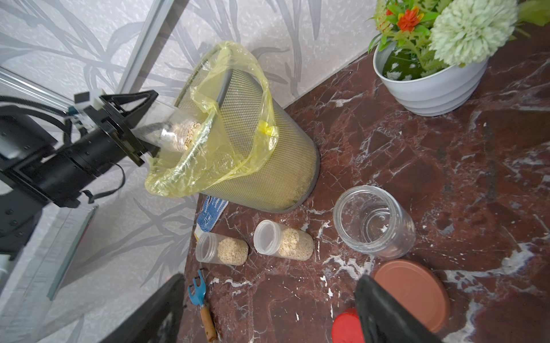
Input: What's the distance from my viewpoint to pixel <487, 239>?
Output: approx. 240 millimeters
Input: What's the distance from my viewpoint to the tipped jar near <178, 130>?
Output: approx. 317 millimeters
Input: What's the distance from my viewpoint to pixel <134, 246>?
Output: approx. 712 millimeters
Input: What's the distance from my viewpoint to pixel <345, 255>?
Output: approx. 350 millimeters
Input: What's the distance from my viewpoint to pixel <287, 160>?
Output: approx. 371 millimeters
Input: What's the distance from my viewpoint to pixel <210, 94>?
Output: approx. 250 millimeters
